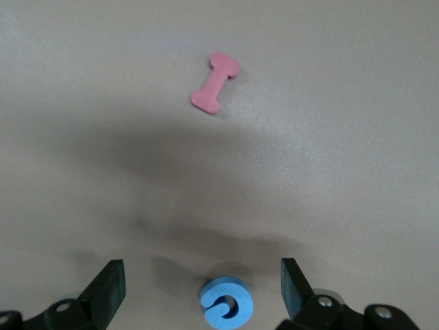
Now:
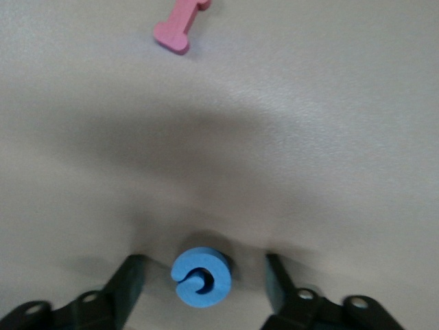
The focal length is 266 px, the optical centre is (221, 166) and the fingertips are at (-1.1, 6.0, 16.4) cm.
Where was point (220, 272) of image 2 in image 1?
[243, 298]
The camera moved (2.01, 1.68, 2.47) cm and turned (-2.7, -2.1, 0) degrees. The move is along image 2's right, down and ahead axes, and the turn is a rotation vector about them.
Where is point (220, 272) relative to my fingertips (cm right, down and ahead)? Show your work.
Match in image 1: (243, 298)
Lens distortion: small
Corrected for the turn = (243, 298) rotated by (2.7, 2.1, 0) degrees = (252, 283)
Parallax in x = 252 - 220 = 32 px
Pixels from centre = 252 - 221 = 31 px
Depth = (focal length × move right - pixels from centre × move ahead) / parallax = (266 × 2.01 - 31 × 2.47) / 32 = (534.66 - 76.57) / 32 = 458.09 / 32 = 14.3 cm
Right of the camera = (x - centre x) × depth / focal length = (220 - 221) × 14.3 / 266 = -0.1 cm
Down from the camera = (y - centre y) × depth / focal length = (272 - 166) × 14.3 / 266 = 5.7 cm
From the fingertips = (right, down, depth) - fingertips = (-0.1, 5.7, 14.3) - (-1.1, 6.0, 16.4) = (1.0, -0.3, -2.1) cm
Between the fingers? yes
